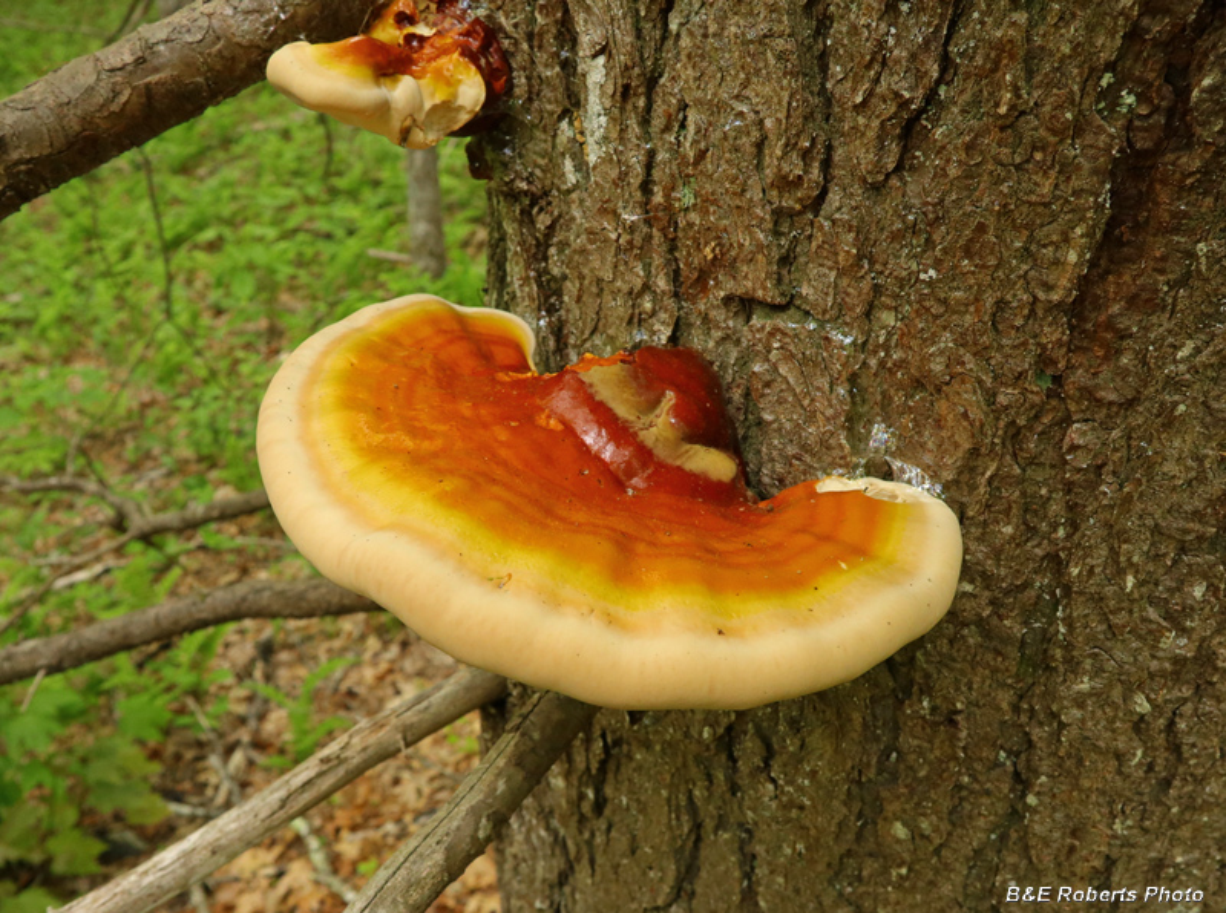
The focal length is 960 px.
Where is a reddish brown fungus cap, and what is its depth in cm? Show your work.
Pixel: (584, 517)
Endpoints: (265, 412), (927, 627)
Span in the image = sqrt((927 - 265)^2 + (627 - 412)^2) = 696 px
True span: about 18.0 cm
Distance = focal length * true span / span in the image = 960 * 18.0 / 696 = 24.8 cm
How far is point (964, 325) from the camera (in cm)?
27.2
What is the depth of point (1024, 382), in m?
0.272
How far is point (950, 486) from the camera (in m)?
0.284
